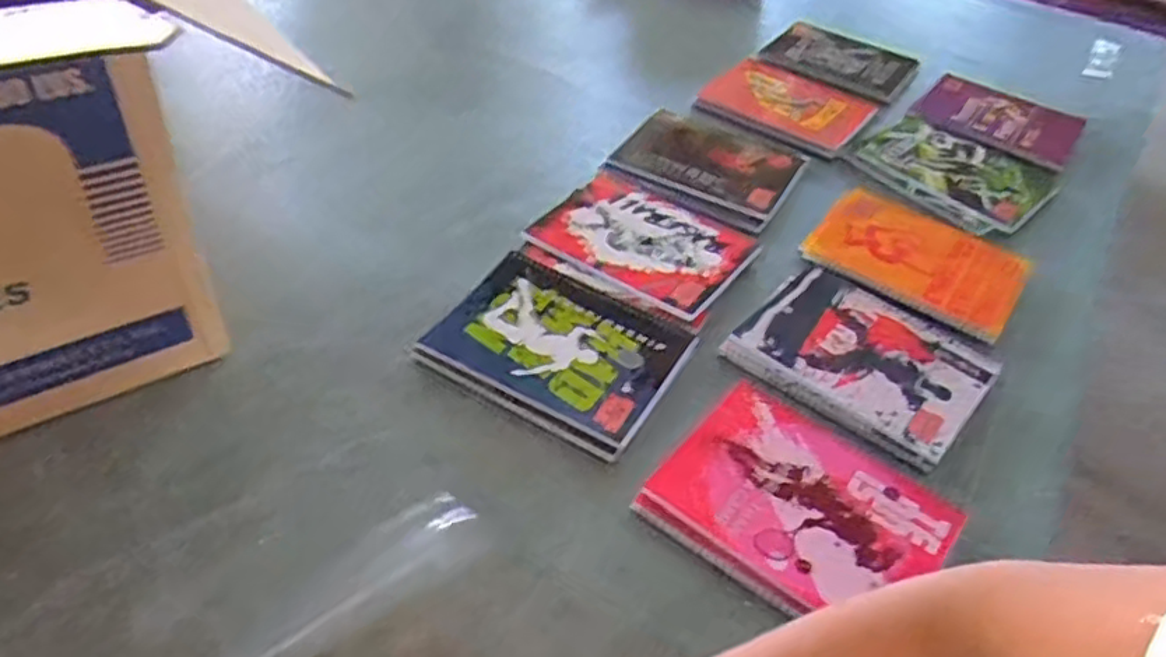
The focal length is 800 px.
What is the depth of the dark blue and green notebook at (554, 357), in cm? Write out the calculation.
Edges: (464, 298), (659, 401)
Actual size ≈ 18.6 cm
Size in pixels = √((659 - 464)² + (401 - 298)²) = 221 px
Depth = focal length × actual size / size in pixels = 800 × 18.6 / 221 = 67.3 cm
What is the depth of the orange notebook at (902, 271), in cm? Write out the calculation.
Edges: (824, 216), (1015, 306)
Actual size ≈ 21.8 cm
Size in pixels = √((1015 - 824)² + (306 - 216)²) = 211 px
Depth = focal length × actual size / size in pixels = 800 × 21.8 / 211 = 82.7 cm
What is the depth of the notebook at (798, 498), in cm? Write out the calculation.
Edges: (703, 420), (937, 570)
Actual size ≈ 20.2 cm
Size in pixels = √((937 - 703)² + (570 - 420)²) = 278 px
Depth = focal length × actual size / size in pixels = 800 × 20.2 / 278 = 58.1 cm
